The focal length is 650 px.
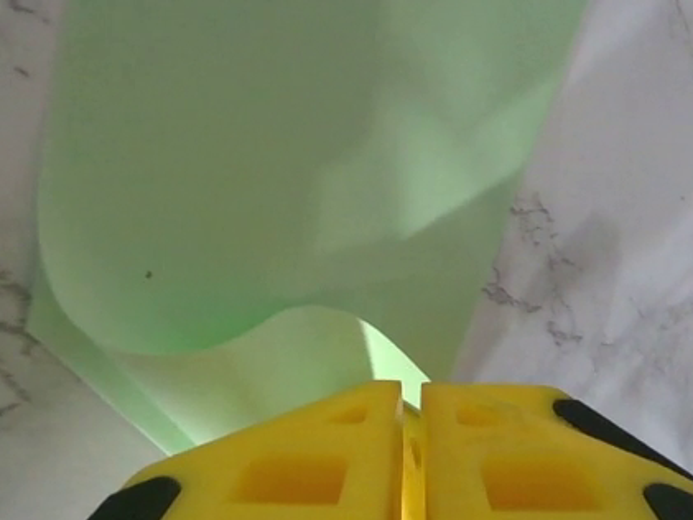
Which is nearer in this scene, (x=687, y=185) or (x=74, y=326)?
(x=74, y=326)

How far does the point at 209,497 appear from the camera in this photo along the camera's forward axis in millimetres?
64

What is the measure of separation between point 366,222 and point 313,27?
0.038 meters

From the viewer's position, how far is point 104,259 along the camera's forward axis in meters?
0.088

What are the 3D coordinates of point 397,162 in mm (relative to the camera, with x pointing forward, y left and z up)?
(119, -10, 18)

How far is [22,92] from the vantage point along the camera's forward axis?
0.241 ft

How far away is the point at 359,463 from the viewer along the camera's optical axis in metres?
0.069

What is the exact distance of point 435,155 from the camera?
125 mm

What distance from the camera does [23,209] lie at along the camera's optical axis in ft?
0.258

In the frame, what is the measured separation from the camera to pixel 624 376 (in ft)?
0.840

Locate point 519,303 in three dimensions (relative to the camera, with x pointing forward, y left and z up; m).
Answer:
(0.172, -0.047, -0.012)

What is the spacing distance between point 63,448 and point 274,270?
0.039 m

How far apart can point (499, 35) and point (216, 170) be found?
67 millimetres

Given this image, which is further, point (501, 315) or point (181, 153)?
point (501, 315)

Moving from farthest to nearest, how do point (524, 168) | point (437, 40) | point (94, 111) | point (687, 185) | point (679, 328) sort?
1. point (679, 328)
2. point (687, 185)
3. point (524, 168)
4. point (437, 40)
5. point (94, 111)

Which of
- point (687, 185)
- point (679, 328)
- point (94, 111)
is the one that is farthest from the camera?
point (679, 328)

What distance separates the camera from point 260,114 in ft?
0.311

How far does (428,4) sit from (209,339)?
67 millimetres

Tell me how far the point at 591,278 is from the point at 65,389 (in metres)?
0.159

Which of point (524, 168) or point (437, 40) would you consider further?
point (524, 168)

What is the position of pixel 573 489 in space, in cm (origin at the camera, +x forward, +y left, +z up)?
(6.8, -2.4, -2.4)

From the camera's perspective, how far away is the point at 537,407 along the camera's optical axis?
0.127 metres

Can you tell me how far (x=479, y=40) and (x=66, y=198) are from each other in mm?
80
